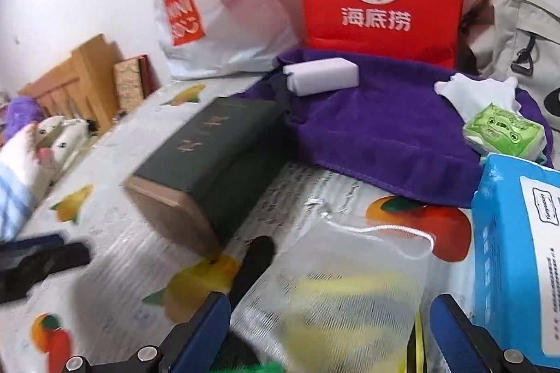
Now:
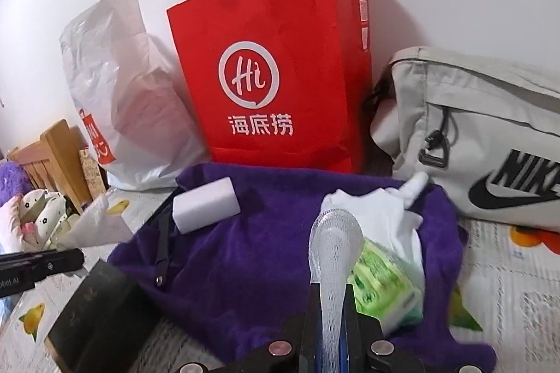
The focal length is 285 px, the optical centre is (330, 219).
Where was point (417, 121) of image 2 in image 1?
[507, 41]
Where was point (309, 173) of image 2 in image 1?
[419, 64]
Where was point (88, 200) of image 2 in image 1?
[119, 117]
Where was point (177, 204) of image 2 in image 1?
[295, 69]
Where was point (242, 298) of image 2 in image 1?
hidden
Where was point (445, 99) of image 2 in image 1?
[533, 28]
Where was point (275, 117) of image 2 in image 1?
[394, 14]
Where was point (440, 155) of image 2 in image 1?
[527, 67]
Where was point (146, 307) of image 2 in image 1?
[283, 142]
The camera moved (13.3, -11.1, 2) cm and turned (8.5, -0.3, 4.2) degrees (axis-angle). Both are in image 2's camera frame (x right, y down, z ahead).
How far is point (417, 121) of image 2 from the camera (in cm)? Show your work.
Match in image 1: (507, 41)
Lens distortion: too large to triangulate
Depth by eye: about 28.9 cm
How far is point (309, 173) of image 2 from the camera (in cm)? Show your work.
Match in image 1: (419, 64)
Lens distortion: too large to triangulate
Depth by eye: about 33.6 cm
